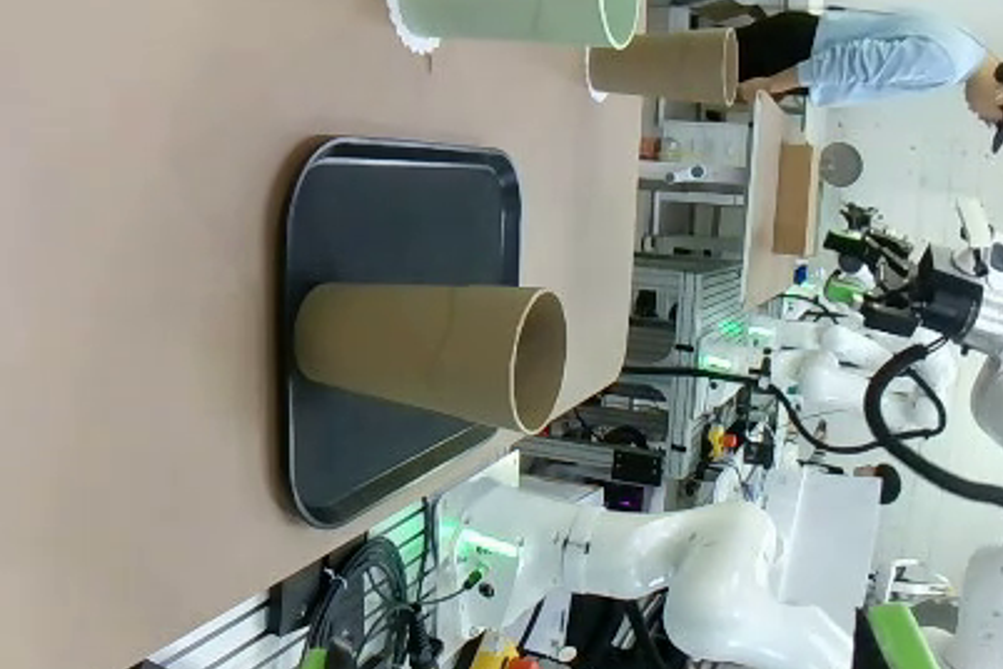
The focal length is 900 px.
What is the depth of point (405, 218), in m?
0.664
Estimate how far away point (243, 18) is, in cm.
47.0
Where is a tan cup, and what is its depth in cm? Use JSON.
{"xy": [475, 353], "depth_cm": 49.8}
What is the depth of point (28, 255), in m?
0.362
